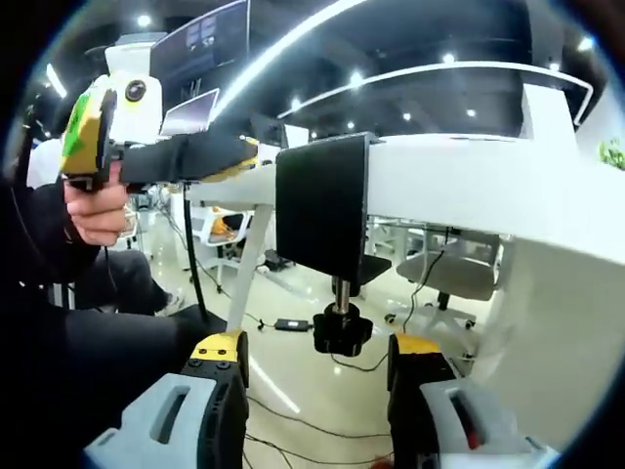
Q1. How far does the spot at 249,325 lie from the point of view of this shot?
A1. 1.062 meters.

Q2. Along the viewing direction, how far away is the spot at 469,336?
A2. 0.848 meters.

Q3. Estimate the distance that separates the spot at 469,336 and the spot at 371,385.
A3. 0.665 meters.

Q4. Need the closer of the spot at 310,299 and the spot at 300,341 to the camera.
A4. The spot at 300,341.

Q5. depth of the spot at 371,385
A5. 0.670 meters.

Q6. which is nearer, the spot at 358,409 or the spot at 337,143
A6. The spot at 337,143.

